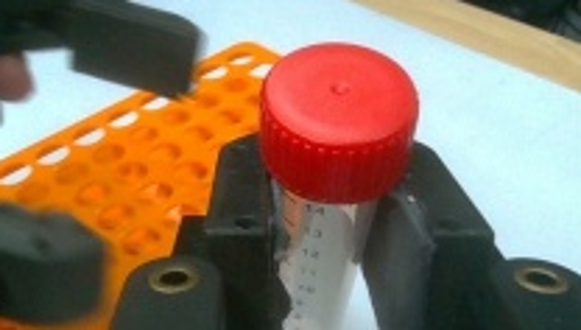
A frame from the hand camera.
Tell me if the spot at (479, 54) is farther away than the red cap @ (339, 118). Yes
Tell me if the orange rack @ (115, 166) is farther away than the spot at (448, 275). Yes
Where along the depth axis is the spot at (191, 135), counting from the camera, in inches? Roughly 13.2 inches
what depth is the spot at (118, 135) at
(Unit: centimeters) Roughly 33.5 centimeters
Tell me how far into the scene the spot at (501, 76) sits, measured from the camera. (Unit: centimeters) Roughly 44.5 centimeters
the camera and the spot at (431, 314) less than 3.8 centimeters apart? No
